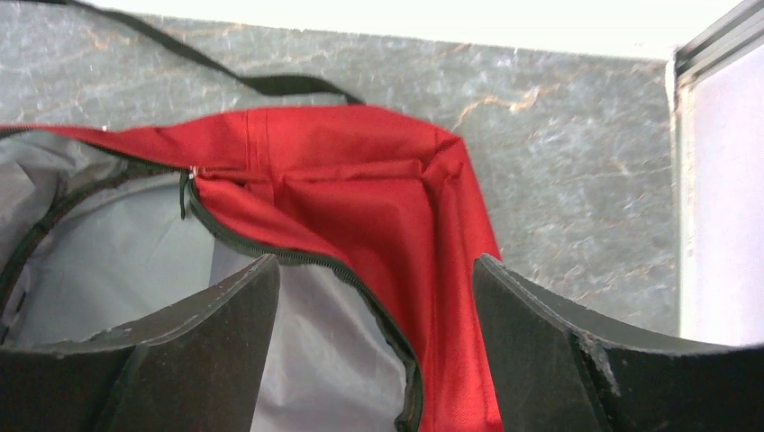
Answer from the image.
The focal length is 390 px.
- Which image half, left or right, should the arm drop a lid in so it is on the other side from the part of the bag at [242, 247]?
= right
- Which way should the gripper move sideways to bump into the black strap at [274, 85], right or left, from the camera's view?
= left
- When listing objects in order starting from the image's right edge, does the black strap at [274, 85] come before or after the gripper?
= after
